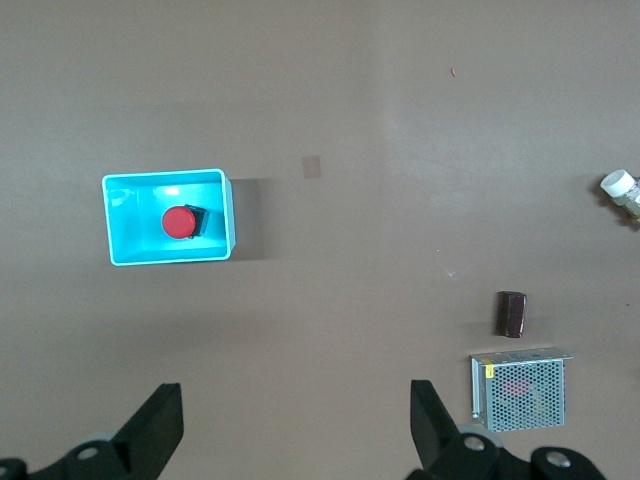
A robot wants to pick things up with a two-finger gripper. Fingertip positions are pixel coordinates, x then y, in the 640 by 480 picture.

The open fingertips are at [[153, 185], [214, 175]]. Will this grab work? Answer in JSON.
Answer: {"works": false, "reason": "misses"}

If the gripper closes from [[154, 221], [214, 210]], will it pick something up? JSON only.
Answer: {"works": true}

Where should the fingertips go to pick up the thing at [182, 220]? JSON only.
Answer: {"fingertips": [[181, 198], [189, 245]]}

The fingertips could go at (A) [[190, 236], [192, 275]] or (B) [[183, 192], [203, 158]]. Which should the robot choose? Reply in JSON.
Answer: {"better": "B", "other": "blocked"}

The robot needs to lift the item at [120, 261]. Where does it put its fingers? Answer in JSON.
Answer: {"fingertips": [[171, 165], [173, 188]]}

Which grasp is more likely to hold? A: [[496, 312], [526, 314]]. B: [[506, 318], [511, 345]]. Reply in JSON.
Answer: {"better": "A", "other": "finger_hits_object"}

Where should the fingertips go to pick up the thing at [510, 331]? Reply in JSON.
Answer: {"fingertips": [[491, 310], [530, 318]]}

